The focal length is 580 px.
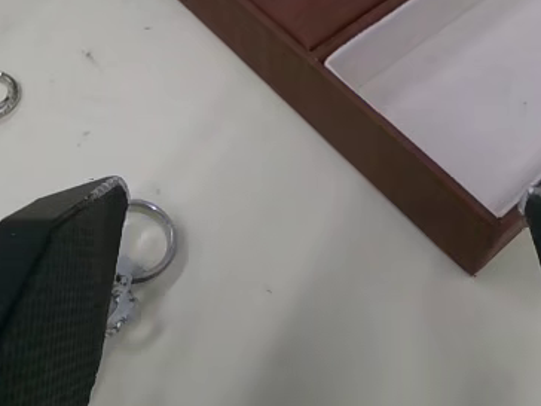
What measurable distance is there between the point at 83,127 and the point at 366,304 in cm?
9.9

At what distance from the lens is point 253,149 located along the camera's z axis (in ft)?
0.571

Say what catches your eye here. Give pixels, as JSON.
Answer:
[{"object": "chain ring", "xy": [147, 241]}]

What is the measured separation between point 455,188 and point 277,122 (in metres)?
0.066

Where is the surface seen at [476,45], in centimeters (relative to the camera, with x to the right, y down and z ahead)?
(6.3, -4.8, 17.4)

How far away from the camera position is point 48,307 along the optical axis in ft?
0.230

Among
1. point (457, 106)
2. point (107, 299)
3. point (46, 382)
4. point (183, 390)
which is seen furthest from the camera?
point (457, 106)

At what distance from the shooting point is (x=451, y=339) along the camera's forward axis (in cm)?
14.5

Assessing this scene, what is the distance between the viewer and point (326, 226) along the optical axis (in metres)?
0.162

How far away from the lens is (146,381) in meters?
0.144

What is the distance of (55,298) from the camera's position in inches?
2.86

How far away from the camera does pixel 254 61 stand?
0.177m

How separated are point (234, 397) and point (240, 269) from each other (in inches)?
1.25

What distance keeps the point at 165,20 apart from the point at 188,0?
0.011 meters

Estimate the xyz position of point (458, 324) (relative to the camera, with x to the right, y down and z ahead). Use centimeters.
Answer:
(4.7, 3.0, 14.7)

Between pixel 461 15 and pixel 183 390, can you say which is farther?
pixel 461 15

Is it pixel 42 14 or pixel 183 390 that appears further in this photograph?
pixel 42 14

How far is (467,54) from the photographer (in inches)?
6.80
